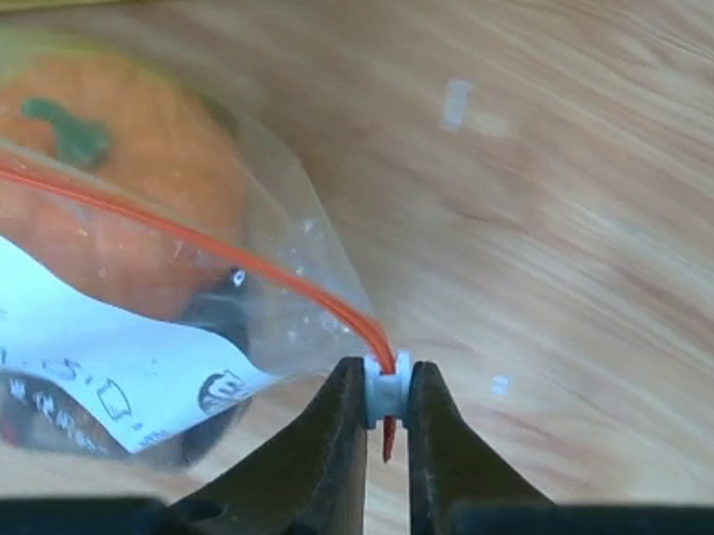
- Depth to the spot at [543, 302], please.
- 35.6 cm.
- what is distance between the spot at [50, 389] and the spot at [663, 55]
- 31.7 cm.
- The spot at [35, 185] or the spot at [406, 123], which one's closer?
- The spot at [35, 185].
